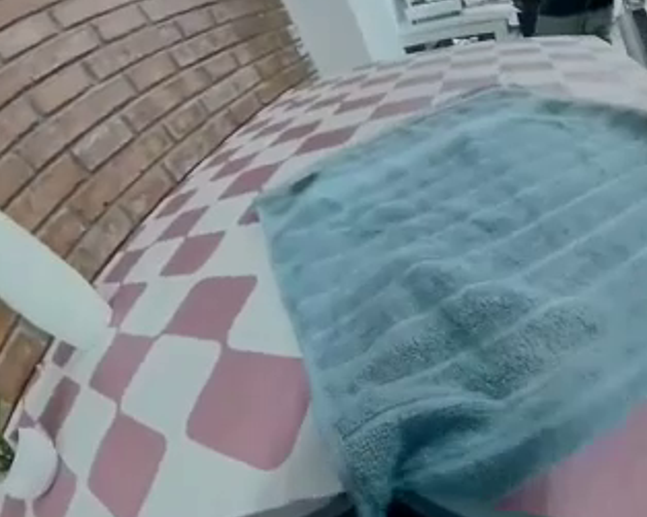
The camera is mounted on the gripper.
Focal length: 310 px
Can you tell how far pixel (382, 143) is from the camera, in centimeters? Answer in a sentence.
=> Pixel (382, 143) is at a depth of 32.9 cm.
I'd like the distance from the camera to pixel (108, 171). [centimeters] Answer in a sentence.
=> Pixel (108, 171) has a depth from the camera of 50.6 cm.
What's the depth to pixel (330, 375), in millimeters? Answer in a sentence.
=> Pixel (330, 375) sits 147 mm from the camera.
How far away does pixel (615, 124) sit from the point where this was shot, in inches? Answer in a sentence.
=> The z-distance from the camera to pixel (615, 124) is 8.0 in.
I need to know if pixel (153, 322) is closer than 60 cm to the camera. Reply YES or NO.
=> YES
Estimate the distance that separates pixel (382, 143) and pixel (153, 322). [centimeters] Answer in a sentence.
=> The vector from pixel (382, 143) to pixel (153, 322) has a length of 29.2 cm.
